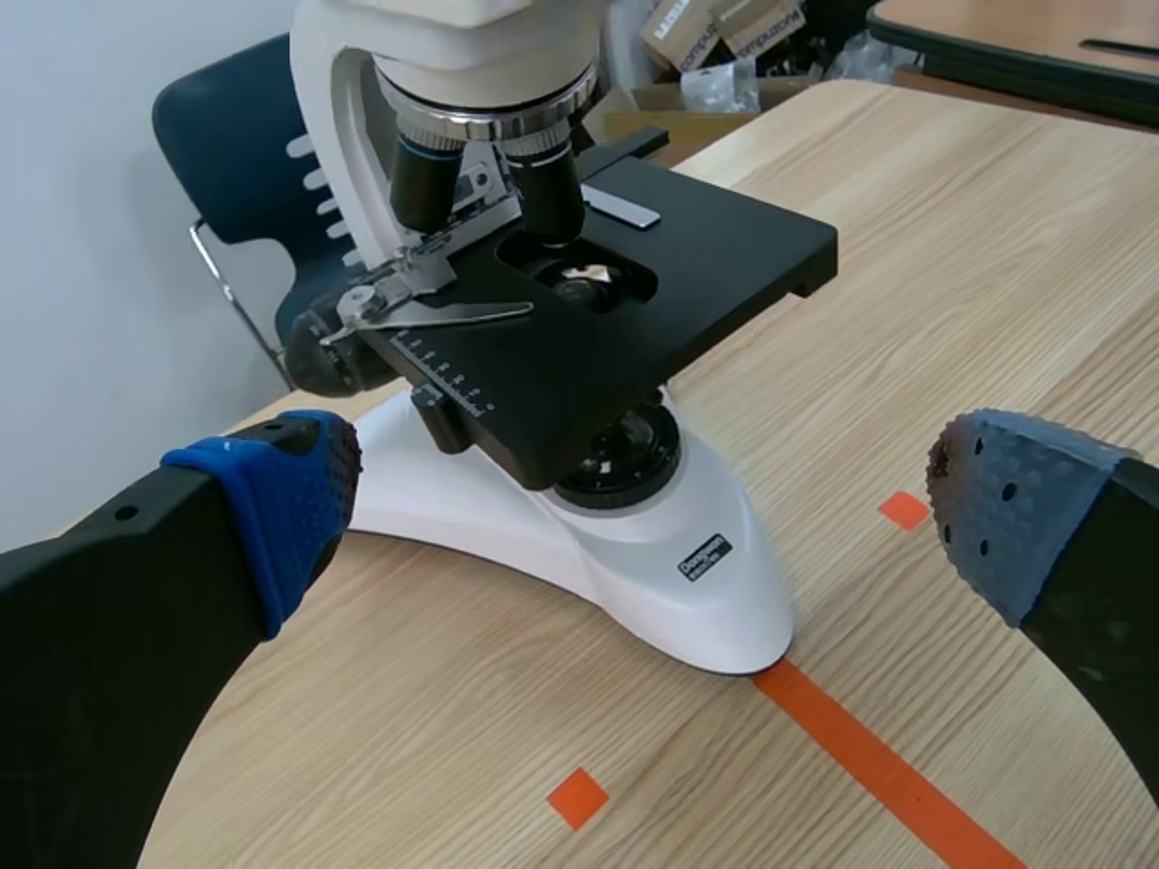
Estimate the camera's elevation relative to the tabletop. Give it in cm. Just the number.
31.7

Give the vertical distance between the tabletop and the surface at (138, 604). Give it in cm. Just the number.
26.4

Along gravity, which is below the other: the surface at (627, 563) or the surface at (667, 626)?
surface at (667, 626)

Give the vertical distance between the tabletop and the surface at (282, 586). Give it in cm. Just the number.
24.4

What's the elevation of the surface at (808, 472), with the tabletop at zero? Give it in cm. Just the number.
0.0

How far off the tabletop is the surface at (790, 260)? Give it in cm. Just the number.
17.7

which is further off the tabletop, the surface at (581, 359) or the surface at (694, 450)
surface at (581, 359)

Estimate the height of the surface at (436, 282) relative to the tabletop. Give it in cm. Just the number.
17.9

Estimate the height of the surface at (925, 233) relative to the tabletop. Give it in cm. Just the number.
0.0

